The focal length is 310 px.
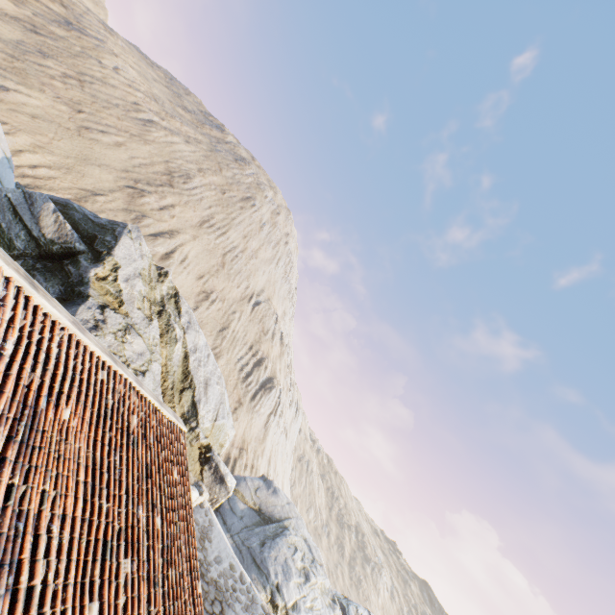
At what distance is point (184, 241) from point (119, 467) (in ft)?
124

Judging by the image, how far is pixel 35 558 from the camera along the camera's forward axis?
318cm

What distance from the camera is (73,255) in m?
13.3

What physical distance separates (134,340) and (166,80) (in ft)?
254

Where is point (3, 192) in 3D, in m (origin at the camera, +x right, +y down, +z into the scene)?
(-11.87, -4.48, 12.00)

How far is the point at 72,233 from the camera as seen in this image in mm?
13094

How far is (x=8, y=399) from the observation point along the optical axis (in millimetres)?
3443

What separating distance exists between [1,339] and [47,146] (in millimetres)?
33218

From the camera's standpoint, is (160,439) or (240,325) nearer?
(160,439)

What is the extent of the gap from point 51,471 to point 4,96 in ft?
118

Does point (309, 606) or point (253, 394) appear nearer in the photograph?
point (309, 606)

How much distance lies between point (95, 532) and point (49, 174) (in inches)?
1250

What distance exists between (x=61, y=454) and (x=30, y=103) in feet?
123

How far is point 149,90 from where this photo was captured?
1961 inches

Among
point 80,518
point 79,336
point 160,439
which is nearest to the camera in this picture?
point 80,518

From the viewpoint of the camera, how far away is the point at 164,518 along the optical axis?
6.14 meters

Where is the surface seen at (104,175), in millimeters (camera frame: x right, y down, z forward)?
(-20902, -13589, 31625)

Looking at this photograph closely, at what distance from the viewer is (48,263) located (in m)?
12.9

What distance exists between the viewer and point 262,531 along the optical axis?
52.0 ft

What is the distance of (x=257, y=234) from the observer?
6125 cm

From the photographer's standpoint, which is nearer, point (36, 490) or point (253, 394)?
point (36, 490)

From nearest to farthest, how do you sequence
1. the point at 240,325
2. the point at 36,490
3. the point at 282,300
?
the point at 36,490 < the point at 240,325 < the point at 282,300

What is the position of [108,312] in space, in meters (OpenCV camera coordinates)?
(-7.85, 0.21, 12.10)
